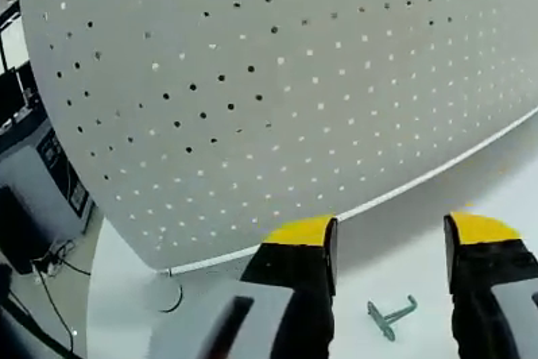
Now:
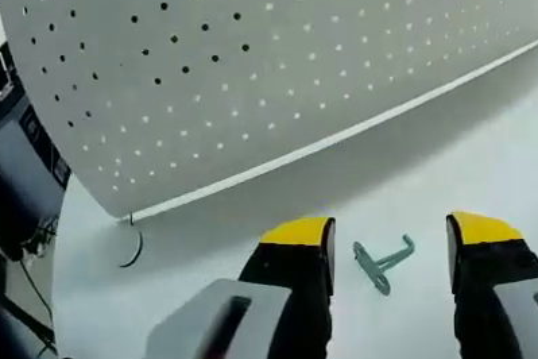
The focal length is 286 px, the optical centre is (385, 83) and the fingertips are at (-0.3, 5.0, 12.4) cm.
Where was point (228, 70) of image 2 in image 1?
[252, 142]
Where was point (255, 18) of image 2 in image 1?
[275, 99]
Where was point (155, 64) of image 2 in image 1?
[186, 135]
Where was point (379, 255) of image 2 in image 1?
[387, 311]
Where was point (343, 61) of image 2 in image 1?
[356, 134]
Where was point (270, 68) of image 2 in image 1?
[290, 140]
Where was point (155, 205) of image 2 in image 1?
[193, 263]
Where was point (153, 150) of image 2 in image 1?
[183, 205]
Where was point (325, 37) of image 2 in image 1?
[339, 114]
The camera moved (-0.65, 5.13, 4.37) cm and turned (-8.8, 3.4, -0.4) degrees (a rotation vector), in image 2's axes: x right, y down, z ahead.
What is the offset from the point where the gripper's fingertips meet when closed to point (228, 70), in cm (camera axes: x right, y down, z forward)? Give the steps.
In image 1: (252, 142)
Lens distortion: too large to triangulate
Estimated depth ≈ 19.8 cm
Right of the camera ≈ -12.2 cm
Down from the camera ≈ -1.0 cm
Offset = (right, down, depth) − fingertips = (-12.2, -1.0, 19.8) − (-0.3, 5.0, 12.4) = (-11.9, -6.0, 7.4) cm
If I closed now, would that point be between the fingertips? no
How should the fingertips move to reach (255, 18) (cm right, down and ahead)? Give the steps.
In image 1: (275, 99)
Lens distortion: too large to triangulate
Estimated depth ≈ 19.4 cm
Right of the camera ≈ -9.7 cm
Down from the camera ≈ -4.9 cm
Offset = (right, down, depth) − fingertips = (-9.7, -4.9, 19.4) − (-0.3, 5.0, 12.4) = (-9.4, -9.9, 7.0) cm
If I closed now, would that point be between the fingertips? no
